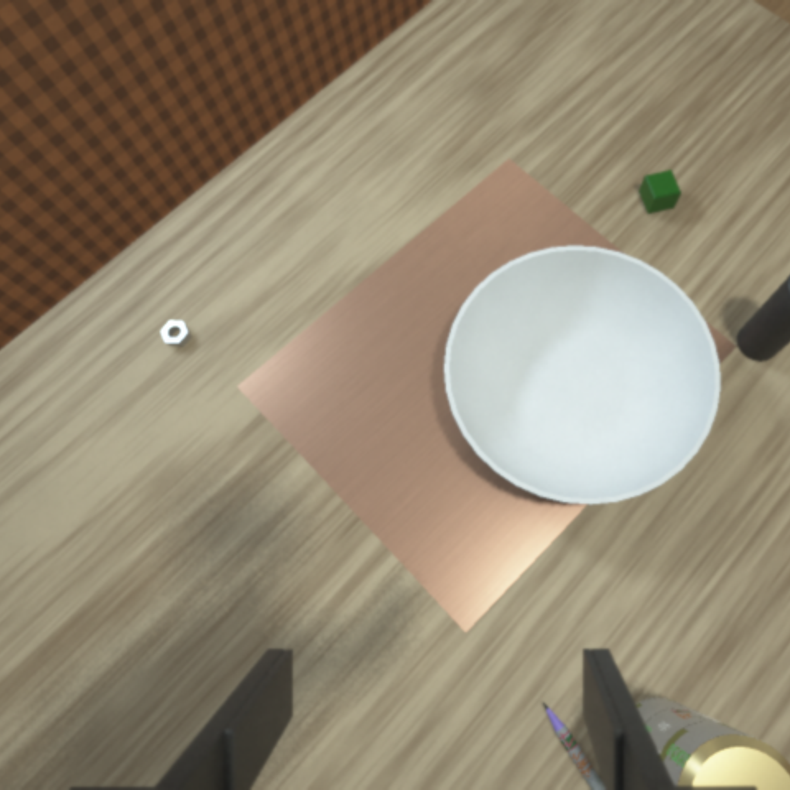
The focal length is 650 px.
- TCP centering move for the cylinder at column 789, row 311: 0.197 meters right, then 0.111 meters up
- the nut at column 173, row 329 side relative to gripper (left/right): left
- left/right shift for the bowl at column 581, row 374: 0.079 meters right
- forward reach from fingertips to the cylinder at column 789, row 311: 0.252 meters
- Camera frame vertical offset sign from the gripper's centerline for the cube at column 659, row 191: up
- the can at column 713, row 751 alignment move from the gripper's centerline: 0.104 meters right, then 0.083 meters down
